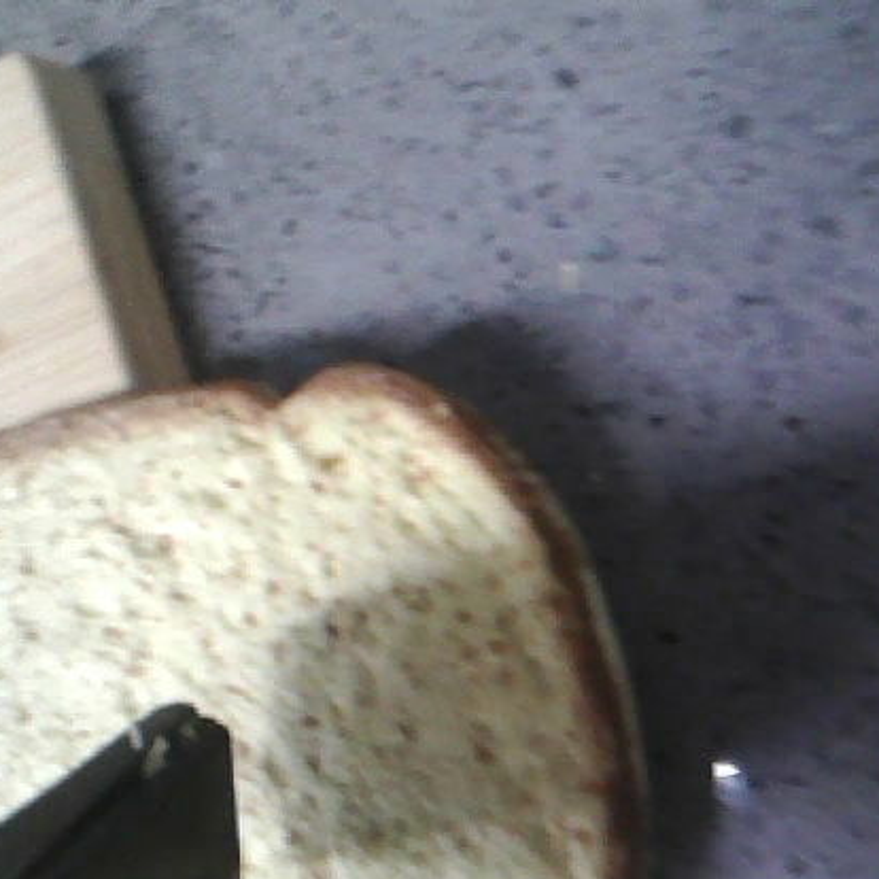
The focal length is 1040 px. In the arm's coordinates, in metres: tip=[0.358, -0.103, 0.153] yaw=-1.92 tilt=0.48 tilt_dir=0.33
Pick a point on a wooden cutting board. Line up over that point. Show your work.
Wooden cutting board: pixel (22, 291)
Where the gripper would land: (621, 739)
Error right in the image: about -0.103 m
Error up in the image: about 0.067 m
Image right, in the arm's axes = (cos(yaw), sin(yaw)) = (cos(-1.92), sin(-1.92)) = (-0.342, -0.940)
Image up, in the arm's axes = (-sin(yaw), cos(yaw)) = (0.940, -0.342)
Move = error right * image right + error up * image up = -0.103 * (-0.342, -0.940) + 0.067 * (0.940, -0.342) = (0.098, 0.074) m
Goal = tip + move = (0.358, -0.103) + (0.098, 0.074) = (0.456, -0.029) m
Distance to move = sqrt(0.098^2 + 0.074^2) = 0.123 m
Lined up before moving (within 0.02 m)? 0.123 >= 0.02, so no
